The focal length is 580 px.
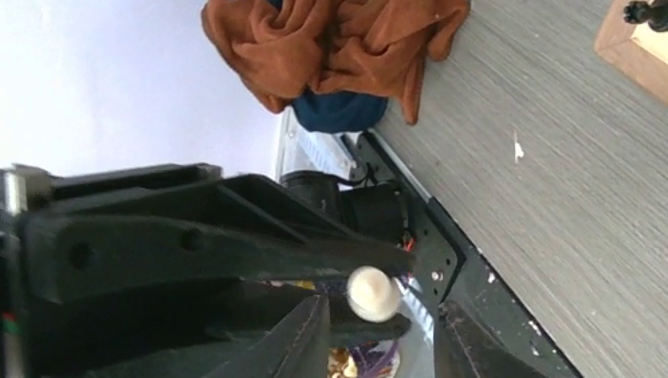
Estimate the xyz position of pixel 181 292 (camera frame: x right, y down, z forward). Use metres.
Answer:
(-0.051, 0.035, 0.200)

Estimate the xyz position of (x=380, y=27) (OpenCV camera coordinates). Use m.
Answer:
(0.039, -0.130, 0.478)

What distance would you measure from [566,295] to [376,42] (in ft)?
0.82

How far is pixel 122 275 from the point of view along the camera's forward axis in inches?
6.69

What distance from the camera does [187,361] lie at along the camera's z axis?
0.19 meters

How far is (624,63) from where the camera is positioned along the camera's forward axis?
309 millimetres

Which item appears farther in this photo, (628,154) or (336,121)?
(336,121)

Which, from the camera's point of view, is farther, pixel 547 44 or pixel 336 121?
pixel 336 121

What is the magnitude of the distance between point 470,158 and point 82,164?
1.668 ft

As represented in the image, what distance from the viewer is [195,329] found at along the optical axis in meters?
0.19

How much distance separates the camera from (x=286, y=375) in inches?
3.42

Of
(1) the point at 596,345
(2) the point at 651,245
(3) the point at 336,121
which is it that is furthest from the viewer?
(3) the point at 336,121

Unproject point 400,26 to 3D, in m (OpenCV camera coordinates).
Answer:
(0.054, -0.128, 0.465)

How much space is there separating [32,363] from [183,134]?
2.116 ft

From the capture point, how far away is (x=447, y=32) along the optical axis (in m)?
0.47

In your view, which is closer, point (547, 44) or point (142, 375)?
point (142, 375)

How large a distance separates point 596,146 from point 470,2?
0.539 feet

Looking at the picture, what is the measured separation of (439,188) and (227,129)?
381 millimetres

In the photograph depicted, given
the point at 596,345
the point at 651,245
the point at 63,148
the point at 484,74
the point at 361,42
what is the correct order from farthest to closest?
the point at 63,148 → the point at 361,42 → the point at 484,74 → the point at 596,345 → the point at 651,245

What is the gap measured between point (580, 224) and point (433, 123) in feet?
0.59

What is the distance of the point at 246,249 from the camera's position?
188 mm

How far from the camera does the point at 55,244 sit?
15.6 cm

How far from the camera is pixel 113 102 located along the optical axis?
725mm
